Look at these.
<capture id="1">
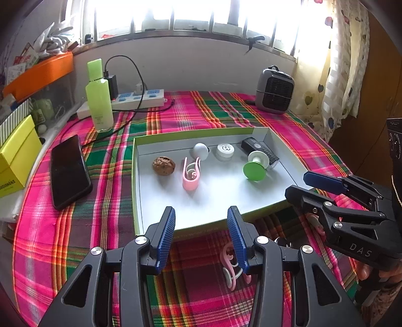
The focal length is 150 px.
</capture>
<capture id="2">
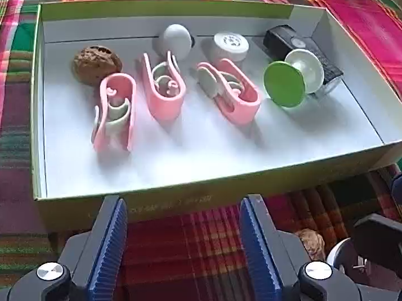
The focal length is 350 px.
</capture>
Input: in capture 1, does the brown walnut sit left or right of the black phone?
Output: Right
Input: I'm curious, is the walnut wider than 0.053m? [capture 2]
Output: Nope
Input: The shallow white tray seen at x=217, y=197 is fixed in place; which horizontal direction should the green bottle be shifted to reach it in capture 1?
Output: Right
